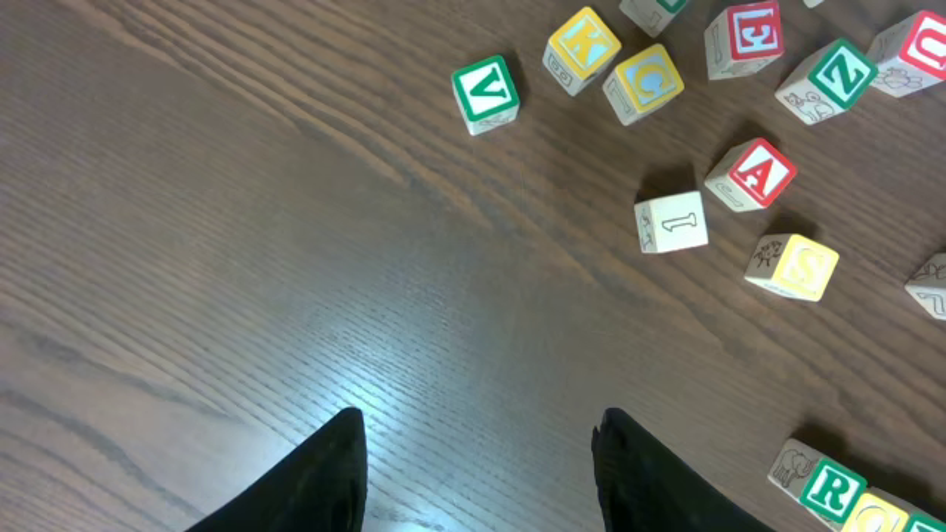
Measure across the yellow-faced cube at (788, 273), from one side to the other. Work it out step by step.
Actual span ≈ 3.3 cm
Edge pixels: (779, 294), (803, 239)
Span in pixels = sqrt((803 - 779)^2 + (294 - 239)^2) = 60 px
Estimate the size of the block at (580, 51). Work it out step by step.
Actual span ≈ 3.2 cm
Edge pixels: (559, 28), (599, 72)
Span in pixels = sqrt((599 - 559)^2 + (72 - 28)^2) = 59 px
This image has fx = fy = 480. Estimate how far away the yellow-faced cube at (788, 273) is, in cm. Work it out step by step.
Depth = focal length * actual span / span in pixels = 480 * 3.3 / 60 = 26.4 cm
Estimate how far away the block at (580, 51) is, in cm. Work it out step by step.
Depth = focal length * actual span / span in pixels = 480 * 3.2 / 59 = 26.0 cm
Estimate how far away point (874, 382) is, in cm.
29.7
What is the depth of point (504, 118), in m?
0.28
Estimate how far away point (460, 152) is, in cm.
29.6
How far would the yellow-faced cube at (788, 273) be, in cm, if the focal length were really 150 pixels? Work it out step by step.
Depth = focal length * actual span / span in pixels = 150 * 3.3 / 60 = 8.2 cm
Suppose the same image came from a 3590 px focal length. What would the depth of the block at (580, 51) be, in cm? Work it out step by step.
Depth = focal length * actual span / span in pixels = 3590 * 3.2 / 59 = 194.7 cm
